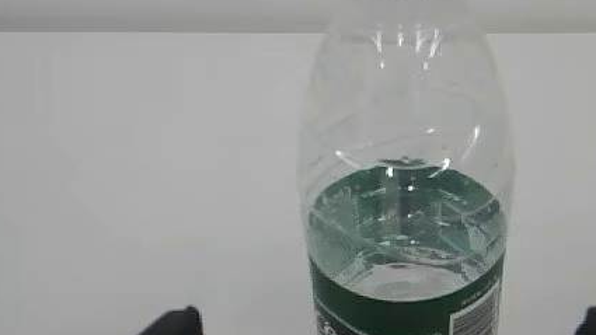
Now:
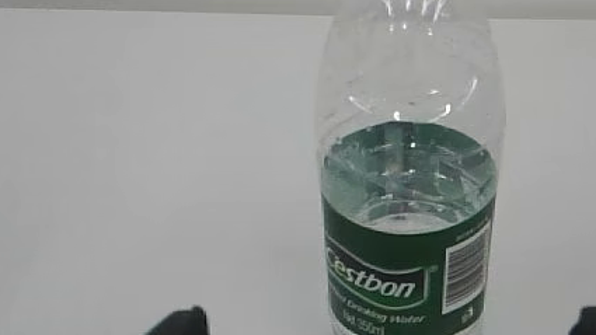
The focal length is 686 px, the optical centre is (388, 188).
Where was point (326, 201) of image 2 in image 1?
[313, 261]
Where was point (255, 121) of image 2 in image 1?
[241, 151]
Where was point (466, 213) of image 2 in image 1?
[472, 274]
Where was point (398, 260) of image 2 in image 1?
[396, 328]
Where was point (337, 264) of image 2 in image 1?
[327, 330]
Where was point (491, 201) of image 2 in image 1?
[500, 258]
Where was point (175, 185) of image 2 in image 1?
[154, 226]
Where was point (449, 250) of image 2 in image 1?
[453, 316]
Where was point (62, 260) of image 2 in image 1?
[28, 315]
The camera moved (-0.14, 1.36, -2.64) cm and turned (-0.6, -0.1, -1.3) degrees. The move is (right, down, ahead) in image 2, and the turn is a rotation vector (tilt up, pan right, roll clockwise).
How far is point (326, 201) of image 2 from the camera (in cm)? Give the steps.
Same point in image 1: (313, 261)
Lens distortion: small
Without the rotation = (313, 261) rotated by (0.6, 0.1, 1.3) degrees = (313, 252)
Disparity in y = 252 - 201 = 51 px
Pixels from centre = 252 - 188 = 64 px
Depth = (focal length * move down - pixels from centre * move ahead) / disparity = (686 * 1.36 - 64 * (-2.64)) / 51 = (932.96 - (-168.96)) / 51 = 1101.92 / 51 = 21.6 cm
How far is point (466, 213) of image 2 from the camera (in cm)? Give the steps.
Same point in image 1: (472, 274)
Lens distortion: small
Without the rotation = (472, 274) rotated by (0.6, 0.1, 1.3) degrees = (471, 269)
Disparity in y = 269 - 213 = 56 px
Pixels from centre = 269 - 188 = 81 px
Depth = (focal length * move down - pixels from centre * move ahead) / disparity = (686 * 1.36 - 81 * (-2.64)) / 56 = (932.96 - (-213.84)) / 56 = 1146.8 / 56 = 20.5 cm
